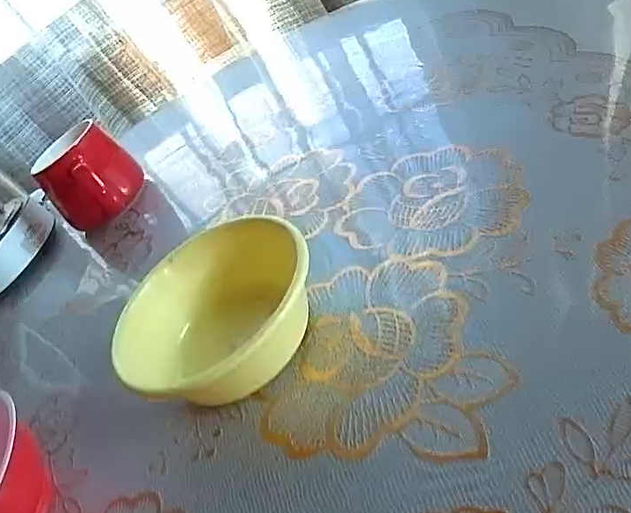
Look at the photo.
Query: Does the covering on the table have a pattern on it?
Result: Yes, the covering on the table is patterned.
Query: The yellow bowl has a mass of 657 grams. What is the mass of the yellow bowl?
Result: The yellow bowl has a mass of 657 grams.
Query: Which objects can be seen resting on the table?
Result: Yellow bowl, red mug, partly visible red and silvery items
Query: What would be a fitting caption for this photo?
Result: Tableware on a sunlit floral tablecloth
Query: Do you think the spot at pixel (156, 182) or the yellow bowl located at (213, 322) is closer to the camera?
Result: the yellow bowl located at (213, 322)
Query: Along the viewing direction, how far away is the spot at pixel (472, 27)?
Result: 47.9 cm
